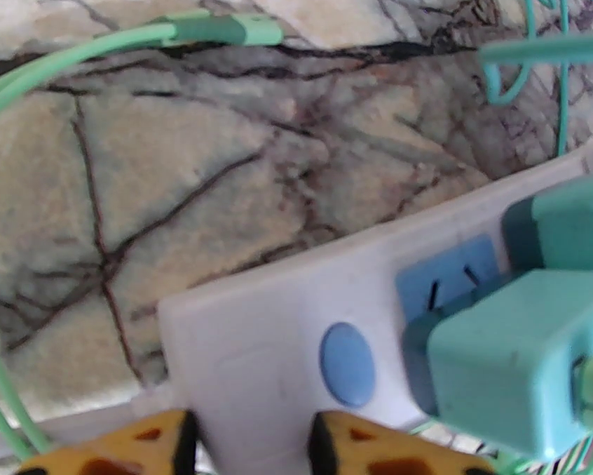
Question: What's the distance from my viewpoint to pixel (110, 313)? Measure in inches. Answer in a sentence.
Answer: The range from the camera to pixel (110, 313) is 4.4 in.

Question: Is the white power strip seen at (270, 308) nearer than 2 in to the camera or not?
Answer: no

Question: depth of pixel (252, 30)
Measure in inches. Answer in a sentence.
Answer: Pixel (252, 30) appears at a camera distance of 4.6 in.

Question: How far back from the lens is pixel (457, 468)? Measure in inches. Answer in a sentence.
Answer: Pixel (457, 468) appears at a camera distance of 2.6 in.

